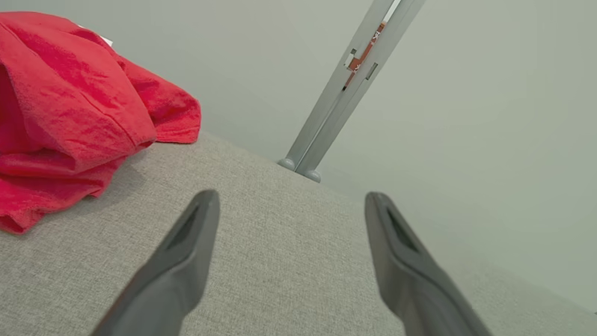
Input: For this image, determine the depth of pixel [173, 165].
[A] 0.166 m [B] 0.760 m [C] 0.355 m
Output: C
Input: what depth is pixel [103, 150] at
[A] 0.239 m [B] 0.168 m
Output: A
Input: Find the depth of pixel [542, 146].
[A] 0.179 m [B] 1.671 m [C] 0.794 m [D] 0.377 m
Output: C
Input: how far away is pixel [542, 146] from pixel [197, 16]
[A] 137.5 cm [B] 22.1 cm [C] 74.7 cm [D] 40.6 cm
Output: C
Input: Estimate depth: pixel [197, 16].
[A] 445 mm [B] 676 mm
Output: B
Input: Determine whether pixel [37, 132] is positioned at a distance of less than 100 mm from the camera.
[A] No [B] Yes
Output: A
